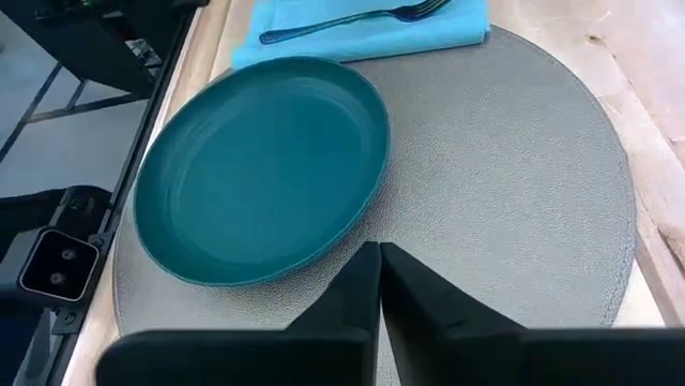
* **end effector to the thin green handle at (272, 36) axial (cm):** 29.7
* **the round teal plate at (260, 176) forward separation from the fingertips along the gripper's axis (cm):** 16.3
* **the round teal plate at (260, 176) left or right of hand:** left
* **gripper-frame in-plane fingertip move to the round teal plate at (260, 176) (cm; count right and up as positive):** -7.7, -2.6
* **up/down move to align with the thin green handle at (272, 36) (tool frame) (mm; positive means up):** 83
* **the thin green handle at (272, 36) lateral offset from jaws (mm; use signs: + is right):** -87
